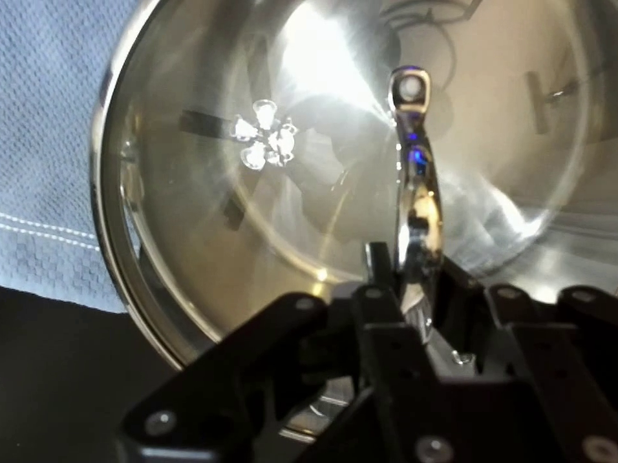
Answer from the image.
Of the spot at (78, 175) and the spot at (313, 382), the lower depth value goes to the spot at (313, 382).
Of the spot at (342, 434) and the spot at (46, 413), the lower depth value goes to the spot at (342, 434).
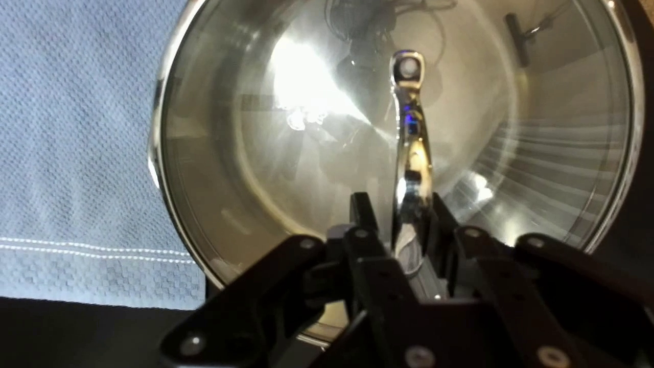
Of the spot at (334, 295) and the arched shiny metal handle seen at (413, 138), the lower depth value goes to the spot at (334, 295).
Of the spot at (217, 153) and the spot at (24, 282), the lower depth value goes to the spot at (217, 153).
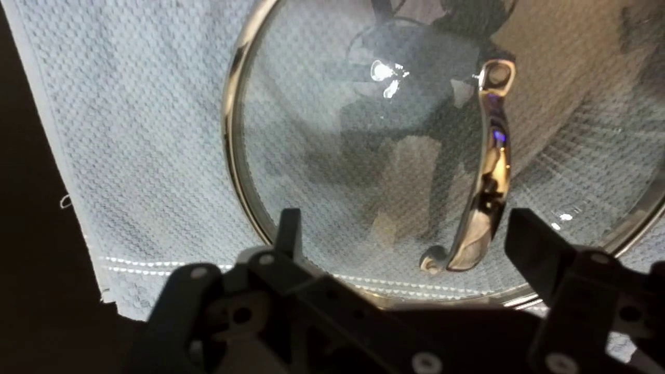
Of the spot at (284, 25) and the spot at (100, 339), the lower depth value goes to the spot at (284, 25).
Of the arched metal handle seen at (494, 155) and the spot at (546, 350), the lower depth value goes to the spot at (546, 350).
